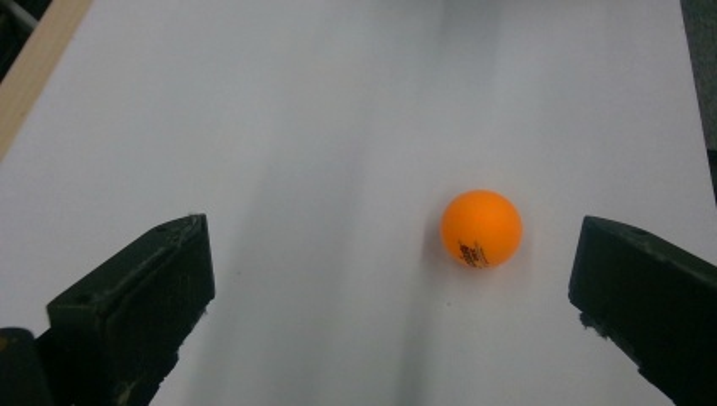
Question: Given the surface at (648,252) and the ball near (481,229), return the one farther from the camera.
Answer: the ball near (481,229)

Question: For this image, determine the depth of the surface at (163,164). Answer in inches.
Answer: approximately 10.9 in

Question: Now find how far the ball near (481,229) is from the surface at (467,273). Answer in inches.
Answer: approximately 1.6 in

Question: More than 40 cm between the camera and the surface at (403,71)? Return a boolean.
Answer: false

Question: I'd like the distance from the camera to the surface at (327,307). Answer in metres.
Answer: approximately 0.214 m

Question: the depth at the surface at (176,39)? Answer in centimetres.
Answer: approximately 32.6 cm

